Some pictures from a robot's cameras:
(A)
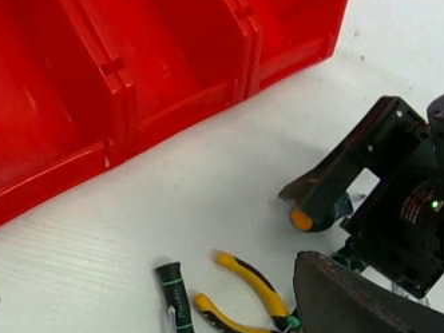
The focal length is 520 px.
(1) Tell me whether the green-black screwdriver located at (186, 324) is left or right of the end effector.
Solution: Easy: right.
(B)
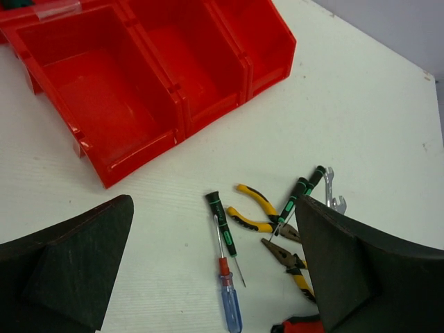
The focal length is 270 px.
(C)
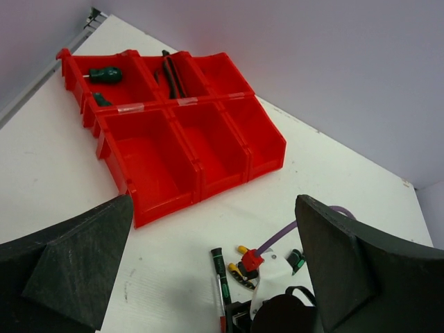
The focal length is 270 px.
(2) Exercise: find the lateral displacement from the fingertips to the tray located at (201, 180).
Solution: Probably 0.031 metres to the left.
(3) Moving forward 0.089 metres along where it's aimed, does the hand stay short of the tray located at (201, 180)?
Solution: Yes.
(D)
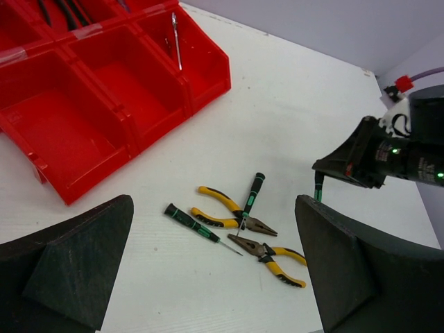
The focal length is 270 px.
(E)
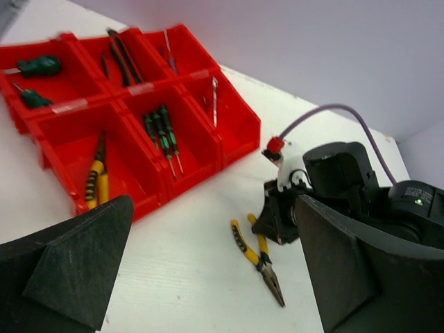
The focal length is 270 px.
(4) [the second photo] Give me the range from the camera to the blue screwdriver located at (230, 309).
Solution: Around 0.365 metres.
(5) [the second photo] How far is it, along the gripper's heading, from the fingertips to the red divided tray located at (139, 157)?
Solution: 0.134 metres.
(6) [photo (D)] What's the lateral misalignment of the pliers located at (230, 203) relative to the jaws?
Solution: Best guess: 0.018 metres to the right.
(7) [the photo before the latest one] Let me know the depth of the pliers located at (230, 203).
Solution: The pliers located at (230, 203) sits about 0.459 metres away.
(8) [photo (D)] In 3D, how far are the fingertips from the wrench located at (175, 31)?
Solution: The fingertips are 0.448 metres from the wrench located at (175, 31).
